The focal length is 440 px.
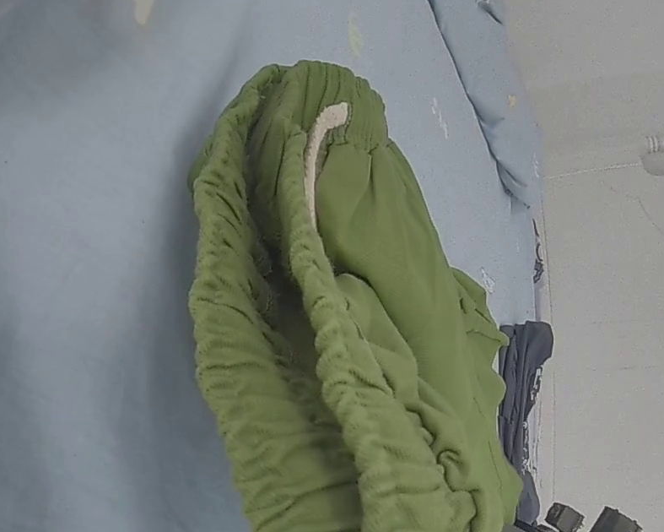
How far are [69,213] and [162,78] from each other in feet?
0.233

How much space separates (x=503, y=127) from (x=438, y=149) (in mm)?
393

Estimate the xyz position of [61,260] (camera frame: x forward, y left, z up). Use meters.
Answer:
(0.118, 0.077, 0.006)

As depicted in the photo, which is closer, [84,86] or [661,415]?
[84,86]

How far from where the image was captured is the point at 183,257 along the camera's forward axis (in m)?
0.159

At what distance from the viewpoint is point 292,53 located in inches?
10.09

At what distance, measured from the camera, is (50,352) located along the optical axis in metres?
0.108

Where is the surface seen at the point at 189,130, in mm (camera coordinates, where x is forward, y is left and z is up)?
(175, 55, 55)

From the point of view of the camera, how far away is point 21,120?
0.115 metres

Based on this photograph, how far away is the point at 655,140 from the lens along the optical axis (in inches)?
49.18

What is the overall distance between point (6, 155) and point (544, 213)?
140.8 centimetres

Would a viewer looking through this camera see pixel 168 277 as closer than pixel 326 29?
Yes

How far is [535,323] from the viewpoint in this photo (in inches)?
30.09

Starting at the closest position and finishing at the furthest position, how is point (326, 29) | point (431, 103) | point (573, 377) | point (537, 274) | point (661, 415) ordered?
point (326, 29)
point (431, 103)
point (661, 415)
point (573, 377)
point (537, 274)

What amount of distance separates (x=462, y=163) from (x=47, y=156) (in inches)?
21.29

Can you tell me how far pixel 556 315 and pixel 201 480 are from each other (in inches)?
45.41

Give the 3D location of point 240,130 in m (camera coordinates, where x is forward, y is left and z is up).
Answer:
(0.145, 0.029, 0.044)

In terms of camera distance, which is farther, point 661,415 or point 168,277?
point 661,415

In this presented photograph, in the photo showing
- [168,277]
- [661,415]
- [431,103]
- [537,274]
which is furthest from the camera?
[537,274]

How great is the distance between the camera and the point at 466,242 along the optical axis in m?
0.537

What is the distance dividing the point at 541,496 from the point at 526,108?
0.850 meters

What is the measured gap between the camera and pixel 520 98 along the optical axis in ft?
2.756

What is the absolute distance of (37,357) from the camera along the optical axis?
104 mm
